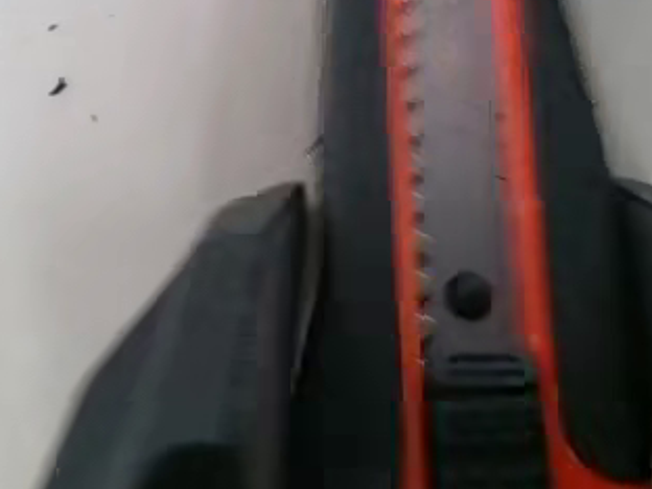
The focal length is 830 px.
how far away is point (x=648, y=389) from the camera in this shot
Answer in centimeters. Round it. 8 centimeters, roughly.
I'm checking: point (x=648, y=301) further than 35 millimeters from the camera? yes
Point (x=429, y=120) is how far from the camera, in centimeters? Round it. Around 9 centimeters.
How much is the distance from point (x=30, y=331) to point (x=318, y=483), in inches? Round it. 2 inches
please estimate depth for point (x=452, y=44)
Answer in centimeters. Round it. 9 centimeters from the camera.
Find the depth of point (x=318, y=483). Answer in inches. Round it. That's 3 inches.
